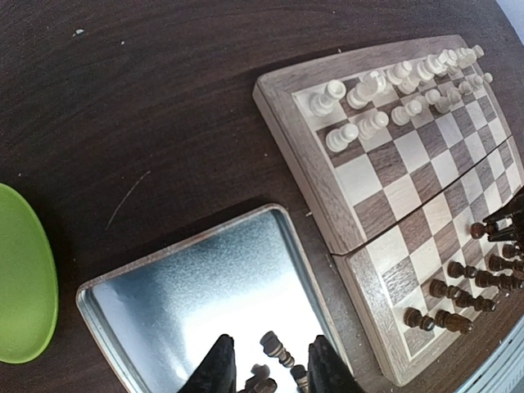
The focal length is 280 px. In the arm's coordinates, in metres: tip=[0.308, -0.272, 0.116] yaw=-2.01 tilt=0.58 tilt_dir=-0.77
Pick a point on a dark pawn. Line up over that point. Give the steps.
Dark pawn: at (413, 318)
Going straight down, the gripper lands at: (242, 293)
Gap right in the image ≈ 0.130 m
Gap up in the image ≈ -0.026 m
Image right, in the arm's axes = (cos(yaw), sin(yaw)) = (cos(-2.01), sin(-2.01)) = (-0.425, -0.905)
Image up, in the arm's axes = (-sin(yaw), cos(yaw)) = (0.905, -0.425)
Move = gap right × image right + gap up × image up = 0.130 × (-0.425, -0.905) + (-0.026) × (0.905, -0.425) = (-0.079, -0.107) m
Goal = tip + move = (0.308, -0.272) + (-0.079, -0.107) = (0.229, -0.379) m
Distance to move = √((-0.079)² + (-0.107)²) = 0.133 m
Lined up before moving (within 0.02 m)? 0.133 ≥ 0.02, so no
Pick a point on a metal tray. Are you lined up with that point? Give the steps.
Metal tray: at (237, 280)
Going straight down, the gripper lands at: (242, 293)
Gap right in the image ≈ -0.003 m
Gap up in the image ≈ 0.009 m
Image right, in the arm's axes = (cos(yaw), sin(yaw)) = (cos(-2.01), sin(-2.01)) = (-0.425, -0.905)
Image up, in the arm's axes = (-sin(yaw), cos(yaw)) = (0.905, -0.425)
Move = gap right × image right + gap up × image up = -0.003 × (-0.425, -0.905) + 0.009 × (0.905, -0.425) = (0.009, -0.001) m
Goal = tip + move = (0.308, -0.272) + (0.009, -0.001) = (0.317, -0.273) m
Distance to move = √(0.009² + (-0.001)²) = 0.009 m
Lined up (within 0.02 m)? 0.009 < 0.02, so yes
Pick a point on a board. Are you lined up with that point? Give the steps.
Board: at (395, 201)
Going straight down, the gripper lands at: (242, 293)
Gap right in the image ≈ 0.114 m
Gap up in the image ≈ 0.069 m
Image right, in the arm's axes = (cos(yaw), sin(yaw)) = (cos(-2.01), sin(-2.01)) = (-0.425, -0.905)
Image up, in the arm's axes = (-sin(yaw), cos(yaw)) = (0.905, -0.425)
Move = gap right × image right + gap up × image up = 0.114 × (-0.425, -0.905) + 0.069 × (0.905, -0.425) = (0.014, -0.132) m
Goal = tip + move = (0.308, -0.272) + (0.014, -0.132) = (0.322, -0.404) m
Distance to move = √(0.014² + (-0.132)²) = 0.133 m
Lined up (within 0.02 m)? 0.133 ≥ 0.02, so no
